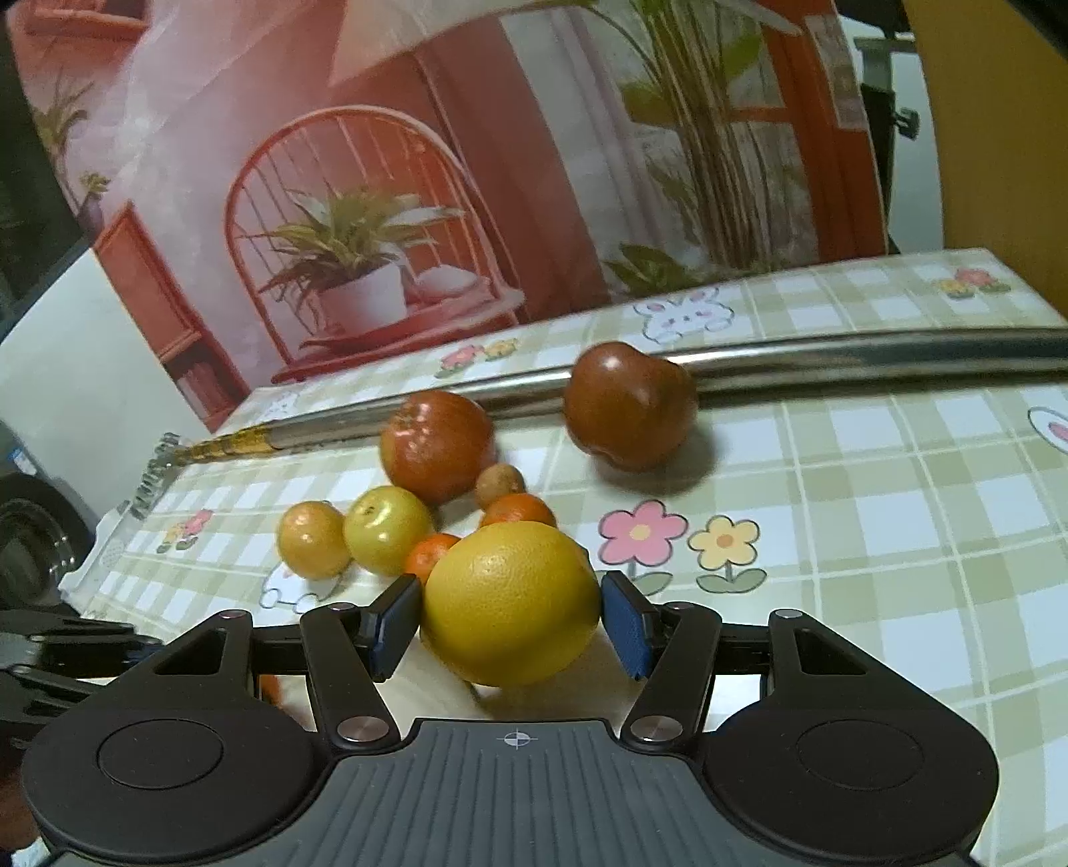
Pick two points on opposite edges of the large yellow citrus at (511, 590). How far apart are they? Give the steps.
True size ≈ 4.6 cm
Opposite edges: (508, 688), (514, 520)
Size in pixels = √((514 - 508)² + (688 - 520)²) = 168 px
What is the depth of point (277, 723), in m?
0.054
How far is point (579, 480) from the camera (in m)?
0.277
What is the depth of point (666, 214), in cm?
55.0
